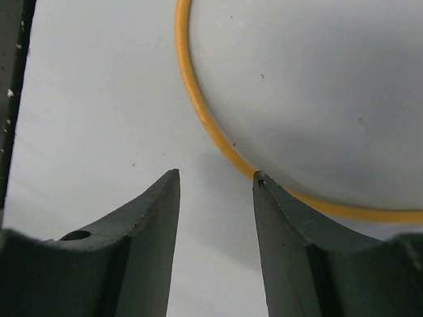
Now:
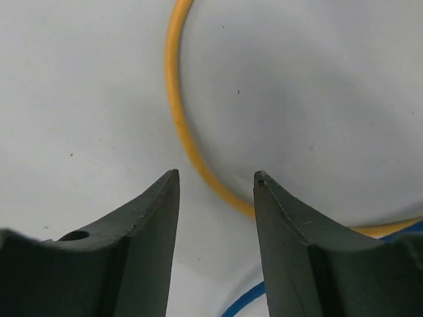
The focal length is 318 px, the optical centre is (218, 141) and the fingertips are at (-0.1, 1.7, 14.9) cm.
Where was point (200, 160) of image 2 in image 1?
[235, 154]
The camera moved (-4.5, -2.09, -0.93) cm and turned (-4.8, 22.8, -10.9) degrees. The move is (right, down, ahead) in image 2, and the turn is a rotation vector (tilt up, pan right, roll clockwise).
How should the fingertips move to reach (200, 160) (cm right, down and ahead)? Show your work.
In image 1: (235, 154)
Lens distortion: small
With the camera's turn undone = (235, 154) rotated by (4.8, -22.8, 10.9) degrees = (104, 118)
Parallax in x = 104 - 200 = -96 px
Pixels from centre = 104 - 218 = -114 px
Depth = (focal length * move right - pixels from centre * move ahead) / parallax = (318 * (-4.5) - (-114) * (-0.93)) / (-96) = (-1431 - 106.02) / (-96) = -1537.02 / (-96) = 16.0 cm
Right of the camera = (x - centre x) * depth / focal length = (200 - 218) * 16.0 / 318 = -0.9 cm
Down from the camera = (y - centre y) * depth / focal length = (160 - 141) * 16.0 / 318 = 1.0 cm
From the fingertips = (right, down, depth) - fingertips = (-0.9, 1.0, 16.0) - (-0.1, 1.7, 14.9) = (-0.8, -0.7, 1.1) cm
Between the fingers? maybe
